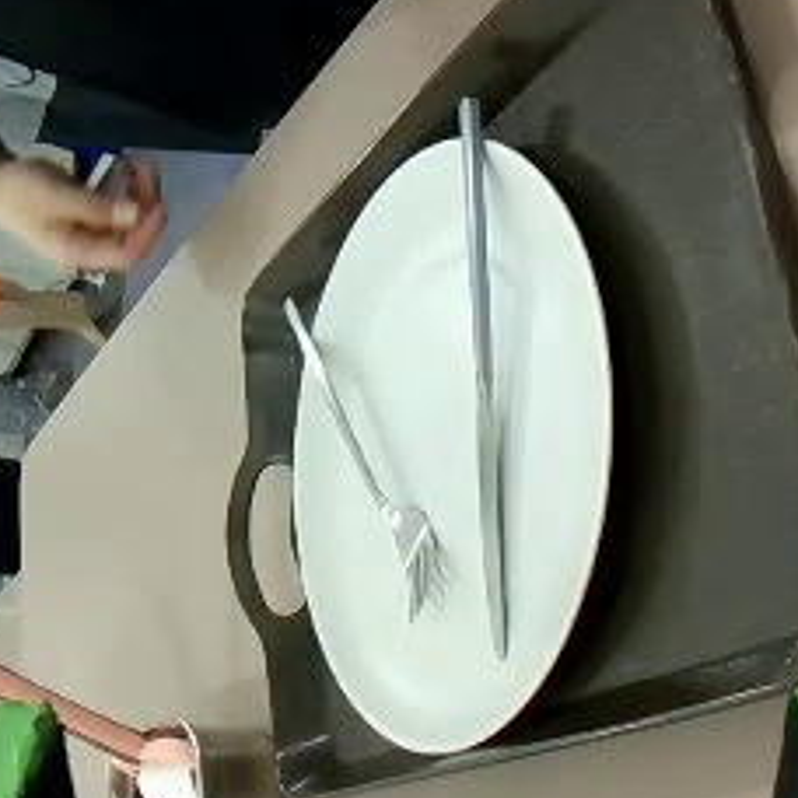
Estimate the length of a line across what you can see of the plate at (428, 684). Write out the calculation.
Physical span ≈ 25.1 cm
Edge pixels: (453, 141), (453, 750)
Span in pixels = 750 - 141 = 609 px
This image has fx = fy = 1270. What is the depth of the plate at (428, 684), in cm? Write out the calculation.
Depth = focal length · physical span / span in pixels = 1270 · 25.1 / 609 = 52.3 cm
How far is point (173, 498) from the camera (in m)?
0.88
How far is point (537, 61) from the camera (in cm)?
50.3
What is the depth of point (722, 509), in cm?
40.6
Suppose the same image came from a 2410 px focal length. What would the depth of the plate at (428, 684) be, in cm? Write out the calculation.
Depth = focal length · physical span / span in pixels = 2410 · 25.1 / 609 = 99.3 cm
